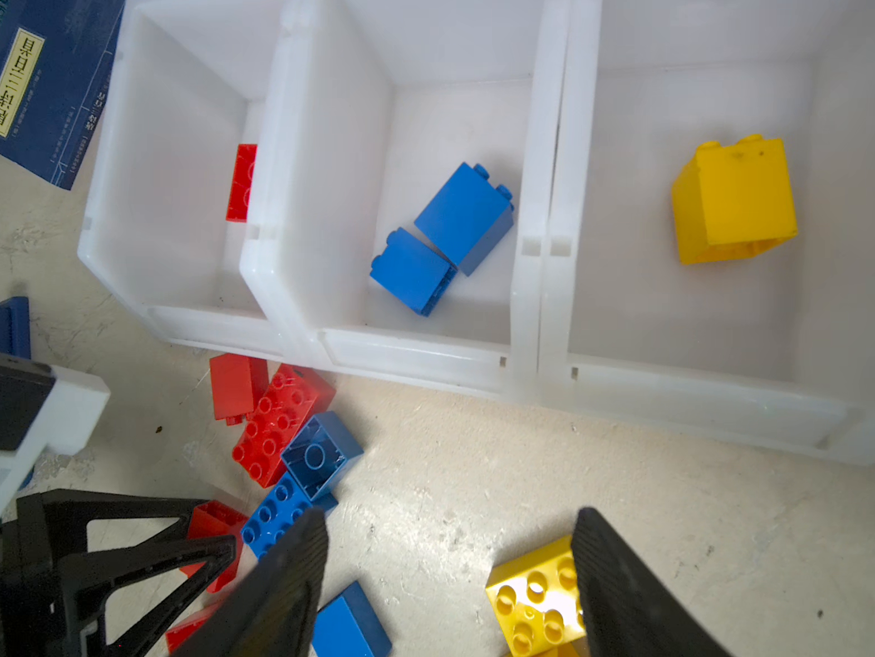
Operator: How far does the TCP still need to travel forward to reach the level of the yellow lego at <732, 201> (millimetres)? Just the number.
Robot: 94
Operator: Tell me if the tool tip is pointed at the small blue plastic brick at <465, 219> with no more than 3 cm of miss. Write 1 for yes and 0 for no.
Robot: 0
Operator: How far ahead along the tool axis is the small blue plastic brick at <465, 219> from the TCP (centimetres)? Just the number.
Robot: 12.6
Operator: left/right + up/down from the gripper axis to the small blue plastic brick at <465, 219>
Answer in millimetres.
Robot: right: 10, then up: 45
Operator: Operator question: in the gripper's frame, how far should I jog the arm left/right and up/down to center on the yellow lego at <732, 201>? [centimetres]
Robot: right: 11.7, then up: 5.9
